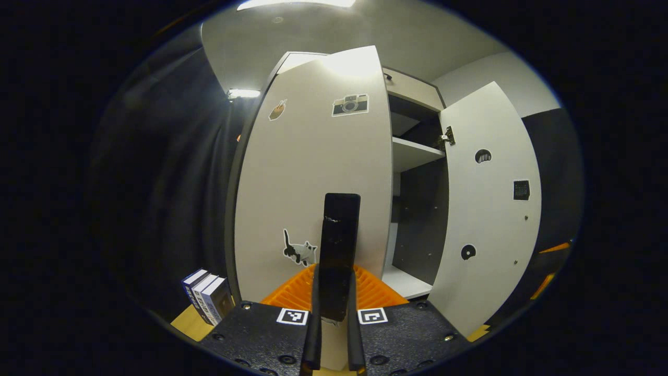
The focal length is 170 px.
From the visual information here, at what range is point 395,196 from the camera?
65.4cm

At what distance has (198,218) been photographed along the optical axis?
2.114ft

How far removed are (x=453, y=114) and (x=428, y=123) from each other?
135 mm

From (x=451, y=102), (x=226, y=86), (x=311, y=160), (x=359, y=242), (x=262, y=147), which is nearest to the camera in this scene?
(x=359, y=242)

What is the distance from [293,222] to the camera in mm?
193

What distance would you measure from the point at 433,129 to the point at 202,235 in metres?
1.155

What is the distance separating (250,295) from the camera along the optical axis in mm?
215

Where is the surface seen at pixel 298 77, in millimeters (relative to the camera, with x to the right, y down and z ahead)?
(-69, -255, 259)

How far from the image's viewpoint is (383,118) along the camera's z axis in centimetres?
17.6

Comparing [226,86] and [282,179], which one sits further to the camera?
[226,86]

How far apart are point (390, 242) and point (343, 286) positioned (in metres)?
0.590

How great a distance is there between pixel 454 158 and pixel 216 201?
103.8 centimetres

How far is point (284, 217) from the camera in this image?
0.661 feet

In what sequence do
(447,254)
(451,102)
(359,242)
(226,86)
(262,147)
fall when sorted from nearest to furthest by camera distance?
(359,242)
(262,147)
(447,254)
(451,102)
(226,86)

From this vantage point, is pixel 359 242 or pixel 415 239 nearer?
pixel 359 242

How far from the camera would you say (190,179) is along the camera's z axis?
1.961 feet

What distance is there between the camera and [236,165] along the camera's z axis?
0.262m

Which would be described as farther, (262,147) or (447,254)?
(447,254)

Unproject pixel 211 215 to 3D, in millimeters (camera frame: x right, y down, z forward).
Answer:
(-651, 156, 707)

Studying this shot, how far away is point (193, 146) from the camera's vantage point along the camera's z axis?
0.596m

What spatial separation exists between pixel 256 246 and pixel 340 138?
0.210 metres

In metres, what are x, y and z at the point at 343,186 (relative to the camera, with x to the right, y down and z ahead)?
(0.010, -0.003, 0.175)

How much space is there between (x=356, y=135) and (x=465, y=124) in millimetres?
352
